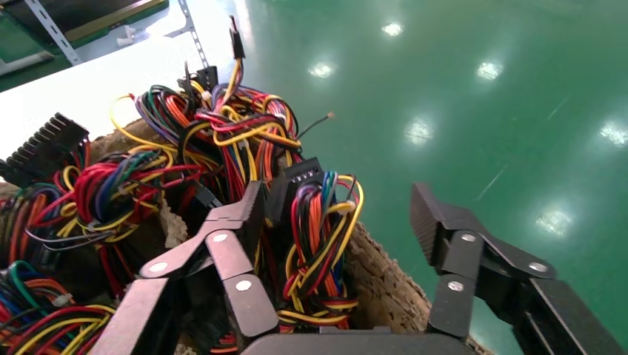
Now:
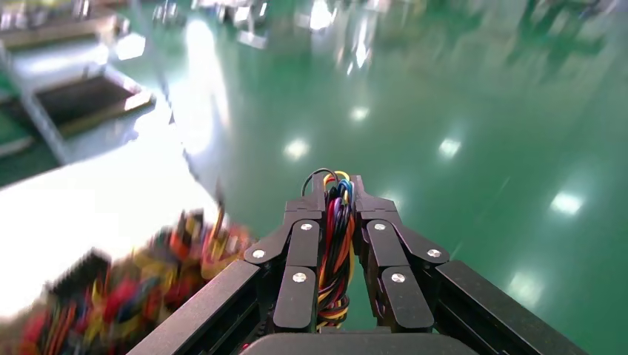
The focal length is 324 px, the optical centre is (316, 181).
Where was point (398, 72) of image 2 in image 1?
out of view
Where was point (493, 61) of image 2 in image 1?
out of view
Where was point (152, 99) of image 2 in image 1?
[165, 1]
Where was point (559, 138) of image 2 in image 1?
out of view
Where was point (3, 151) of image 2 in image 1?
[25, 64]
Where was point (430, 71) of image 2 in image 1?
out of view
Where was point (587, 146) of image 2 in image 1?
out of view
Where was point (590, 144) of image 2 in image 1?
out of view
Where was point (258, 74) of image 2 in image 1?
out of view
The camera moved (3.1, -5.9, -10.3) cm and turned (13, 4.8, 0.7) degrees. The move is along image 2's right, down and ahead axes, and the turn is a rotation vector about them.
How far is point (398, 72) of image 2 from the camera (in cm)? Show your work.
In image 1: out of view, so can't triangulate
Estimated depth ≈ 283.6 cm
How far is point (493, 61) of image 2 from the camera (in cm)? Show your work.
In image 1: out of view, so can't triangulate
Estimated depth ≈ 310.4 cm
